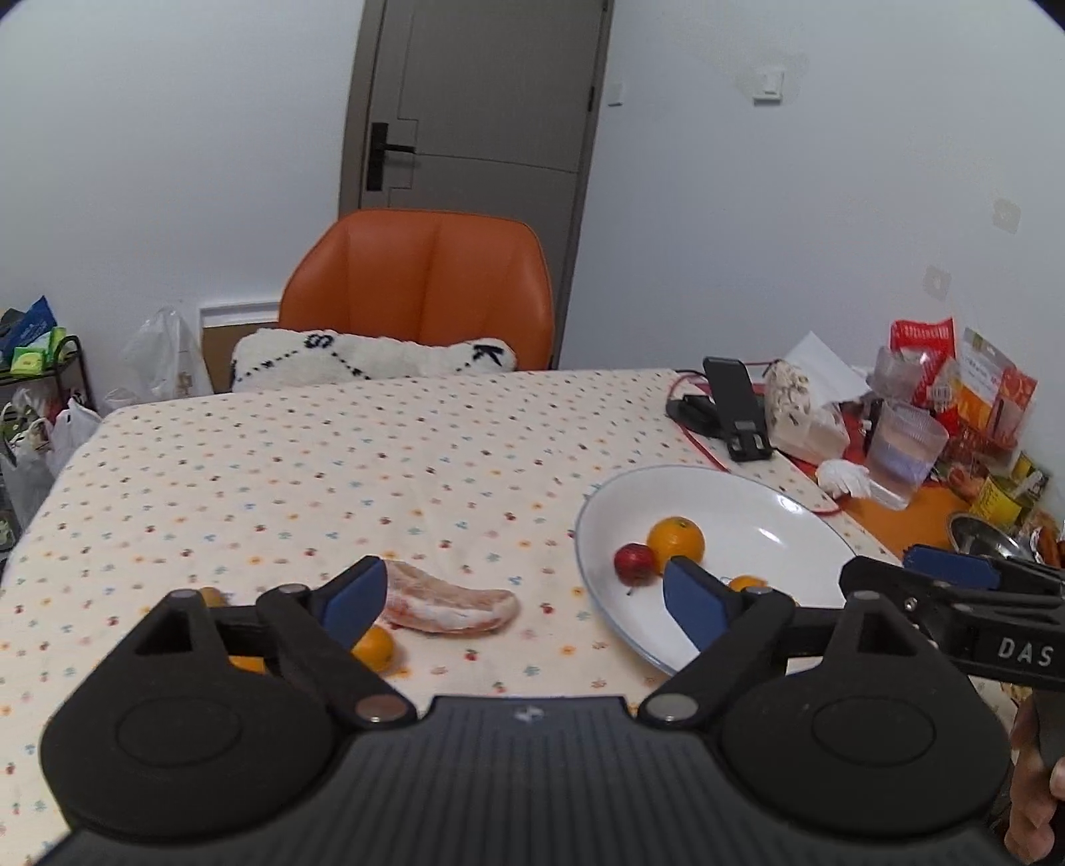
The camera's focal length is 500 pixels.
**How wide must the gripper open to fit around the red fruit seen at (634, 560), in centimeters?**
roughly 2.5 cm

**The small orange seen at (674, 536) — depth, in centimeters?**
roughly 29.8 cm

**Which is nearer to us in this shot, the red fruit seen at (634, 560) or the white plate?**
the red fruit

